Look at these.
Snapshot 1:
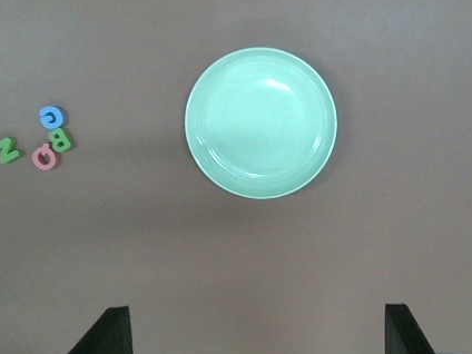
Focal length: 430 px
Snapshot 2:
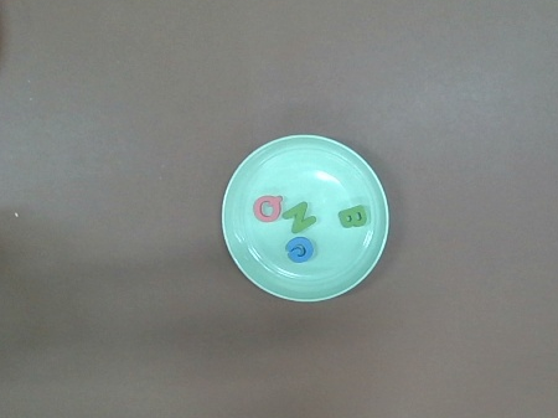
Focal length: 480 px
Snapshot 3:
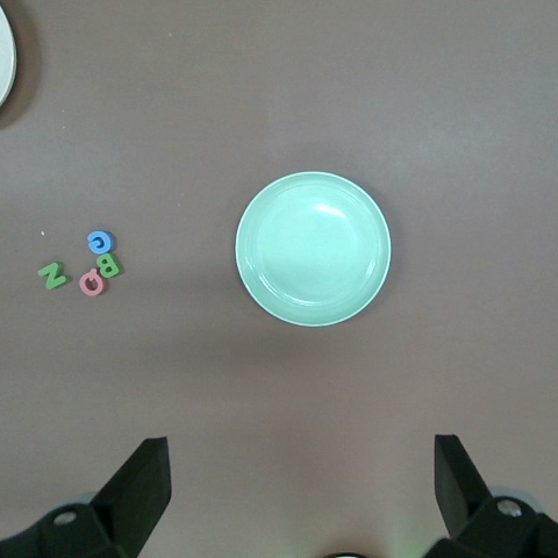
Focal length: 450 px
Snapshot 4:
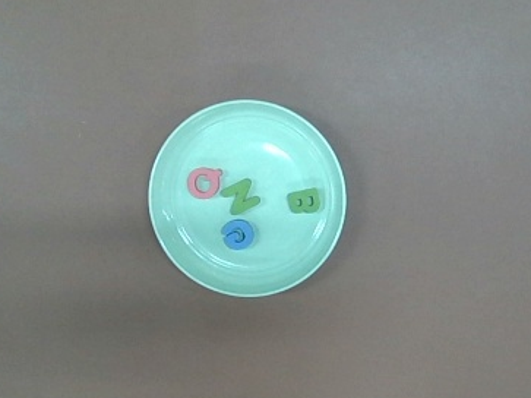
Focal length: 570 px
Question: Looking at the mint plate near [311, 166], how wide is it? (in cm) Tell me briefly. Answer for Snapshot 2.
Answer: Just about 19.9cm.

